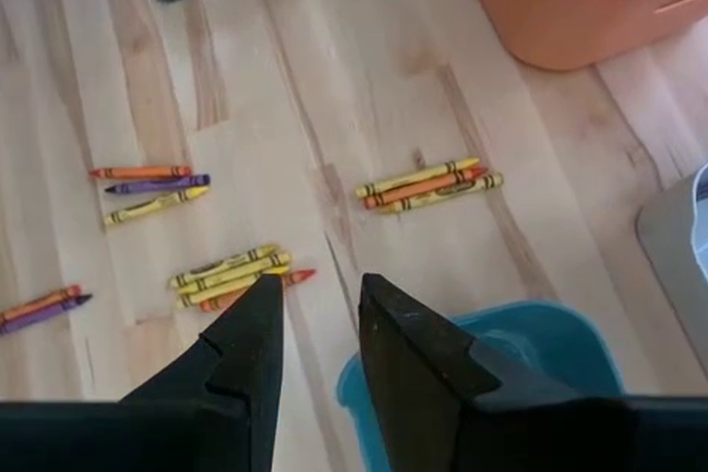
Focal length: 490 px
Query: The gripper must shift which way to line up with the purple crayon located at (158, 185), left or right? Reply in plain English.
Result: Compared with the jaws, the purple crayon located at (158, 185) is off to the left.
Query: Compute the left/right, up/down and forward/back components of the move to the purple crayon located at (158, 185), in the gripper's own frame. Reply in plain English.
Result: In the end effector's own frame, reaching the purple crayon located at (158, 185) takes a move of 11.5 cm to the left, 6.0 cm down and 29.1 cm forward.
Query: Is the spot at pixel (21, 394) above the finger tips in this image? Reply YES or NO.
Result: NO.
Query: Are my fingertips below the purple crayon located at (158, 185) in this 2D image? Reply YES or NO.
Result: YES.
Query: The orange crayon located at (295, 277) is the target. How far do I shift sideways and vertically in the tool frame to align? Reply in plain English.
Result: To line the gripper up with the orange crayon located at (295, 277) in its own frame, it should move 0.3 cm to the left and 11.4 cm down.
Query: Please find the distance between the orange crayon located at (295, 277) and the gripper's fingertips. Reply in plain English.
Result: Measured at the fingertips, my distance to the orange crayon located at (295, 277) is 25.8 cm.
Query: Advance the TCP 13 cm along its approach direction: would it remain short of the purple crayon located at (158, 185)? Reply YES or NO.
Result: YES
